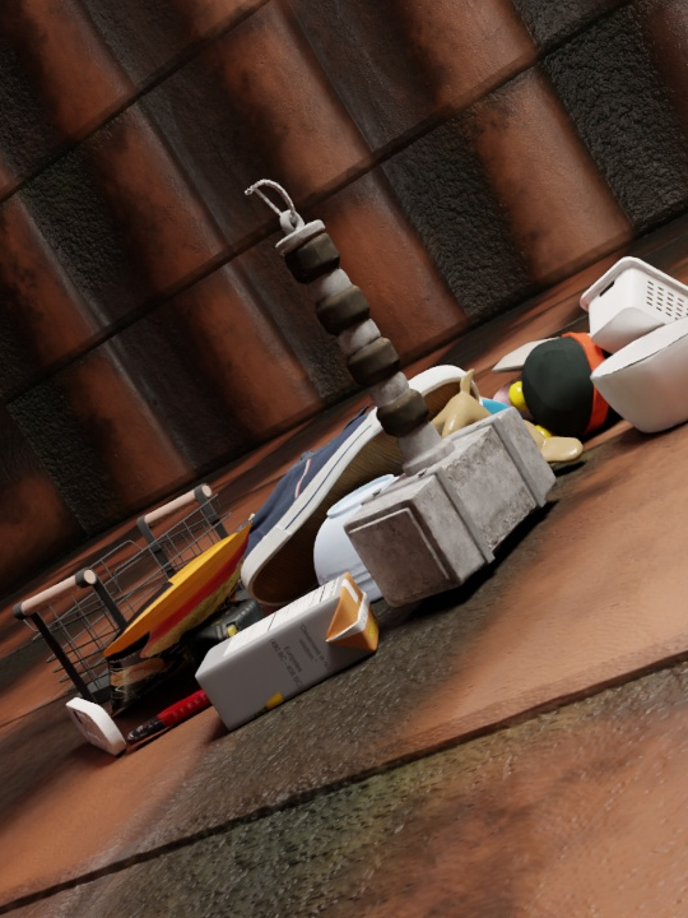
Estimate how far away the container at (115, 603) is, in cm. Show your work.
Edge pixels: (48, 660), (238, 525)
Physical size ~ 25.0 cm
Size in pixels = sqrt((238 - 48)**2 + (660 - 525)**2) = 233 px
Focal length ~ 1170 px
Depth = focal length * physical size / size in pixels = 1170 * 25.0 / 233 = 125.5 cm
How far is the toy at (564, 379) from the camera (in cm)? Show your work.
Edge pixels: (570, 332), (570, 436)
Physical size ~ 9.9 cm
Size in pixels = 436 - 332 = 104 px
Depth = focal length * physical size / size in pixels = 1170 * 9.9 / 104 = 111.4 cm
